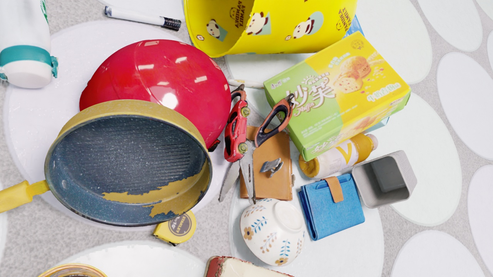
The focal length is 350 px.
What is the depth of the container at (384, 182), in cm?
71.7
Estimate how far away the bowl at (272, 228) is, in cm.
57.0
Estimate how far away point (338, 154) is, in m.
0.674
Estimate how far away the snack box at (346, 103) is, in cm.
64.0
